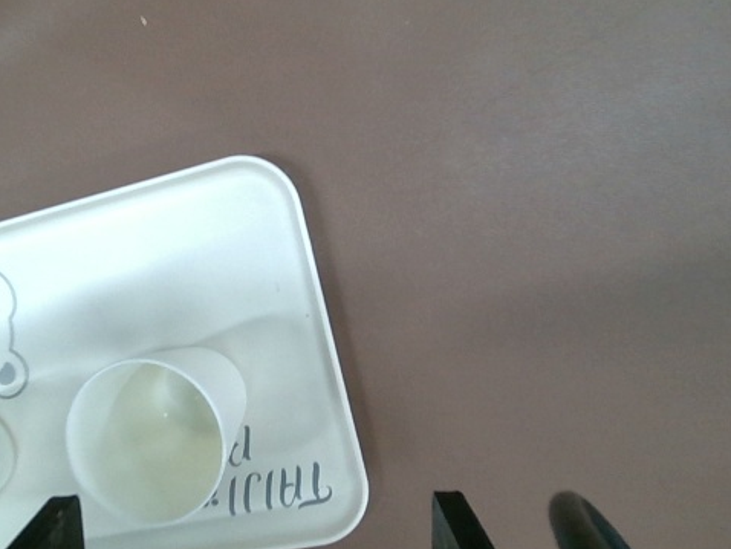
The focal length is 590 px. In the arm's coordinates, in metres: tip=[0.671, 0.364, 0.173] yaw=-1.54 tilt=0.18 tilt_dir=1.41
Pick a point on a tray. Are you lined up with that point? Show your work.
Tray: pixel (188, 257)
Going straight down, the gripper lands at: (328, 369)
Error right in the image ≈ -0.079 m
Error up in the image ≈ 0.062 m
Image right, in the arm's axes = (cos(yaw), sin(yaw)) = (cos(-1.54), sin(-1.54)) = (0.031, -1.000)
Image up, in the arm's axes = (-sin(yaw), cos(yaw)) = (1.000, 0.031)
Move = error right × image right + error up × image up = -0.079 × (0.031, -1.000) + 0.062 × (1.000, 0.031) = (0.060, 0.081) m
Target = tip + move = (0.671, 0.364) + (0.060, 0.081) = (0.731, 0.445) m
Length of the move = √(0.060² + 0.081²) = 0.101 m
Lined up (within 0.02 m)? 0.101 ≥ 0.02, so no
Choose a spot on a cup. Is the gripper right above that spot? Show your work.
Cup: pixel (155, 422)
Going straight down, the gripper lands at: (328, 369)
Error right in the image ≈ -0.098 m
Error up in the image ≈ -0.031 m
Image right, in the arm's axes = (cos(yaw), sin(yaw)) = (cos(-1.54), sin(-1.54)) = (0.031, -1.000)
Image up, in the arm's axes = (-sin(yaw), cos(yaw)) = (1.000, 0.031)
Move = error right × image right + error up × image up = -0.098 × (0.031, -1.000) + (-0.031) × (1.000, 0.031) = (-0.034, 0.097) m
Target = tip + move = (0.671, 0.364) + (-0.034, 0.097) = (0.637, 0.461) m
Length of the move = √((-0.034)² + 0.097²) = 0.103 m
Lined up (within 0.02 m)? 0.103 ≥ 0.02, so no
